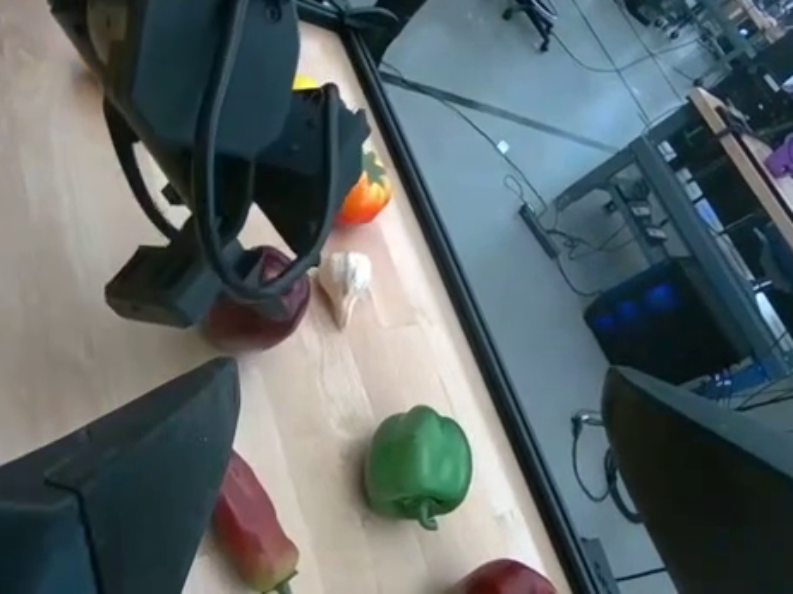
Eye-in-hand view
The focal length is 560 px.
**Question:** If air were blown at the red chili located at <260, 548> from the outside inward toward the photo's middle, which way would the red chili located at <260, 548> be pushed, left or right?
**Answer:** right

**Question:** Would the red chili located at <260, 548> mostly fit inside a crop of the image's right half?
**Answer:** no

**Question:** Does a band rising from the image's bottom edge touch the green pepper located at <419, 450> before it touches the red chili located at <260, 548>?
**Answer:** no

